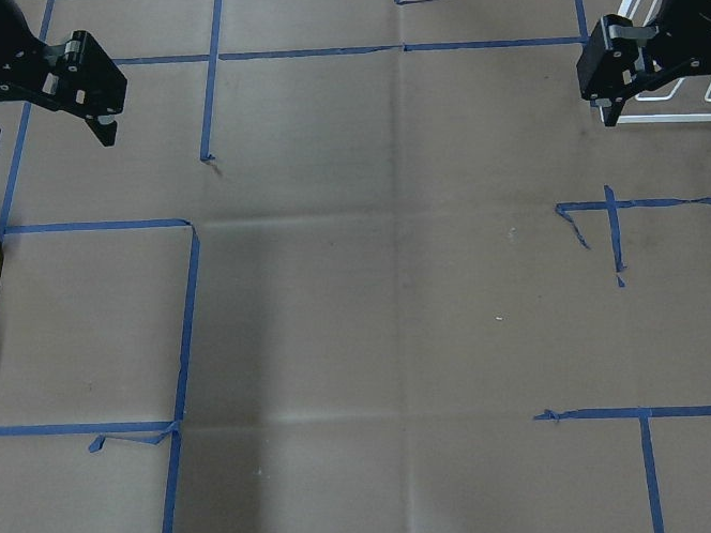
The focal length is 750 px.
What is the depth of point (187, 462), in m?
0.778
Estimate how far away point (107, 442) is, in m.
0.795
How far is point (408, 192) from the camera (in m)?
0.895
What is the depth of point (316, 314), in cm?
83.8
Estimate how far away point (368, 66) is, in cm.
97.3
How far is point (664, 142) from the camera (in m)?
0.906
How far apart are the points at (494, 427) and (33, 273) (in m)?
0.555
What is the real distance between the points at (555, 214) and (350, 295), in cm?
25.6
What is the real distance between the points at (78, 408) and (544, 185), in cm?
58.0
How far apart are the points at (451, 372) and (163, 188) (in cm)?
41.3
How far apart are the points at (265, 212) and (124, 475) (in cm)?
32.6
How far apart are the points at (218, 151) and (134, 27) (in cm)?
24.5
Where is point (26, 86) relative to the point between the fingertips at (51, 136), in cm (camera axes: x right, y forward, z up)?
2.0, -8.2, 2.3
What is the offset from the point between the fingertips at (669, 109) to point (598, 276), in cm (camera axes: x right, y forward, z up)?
2.8, 28.4, -14.4
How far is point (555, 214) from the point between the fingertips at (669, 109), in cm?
32.5
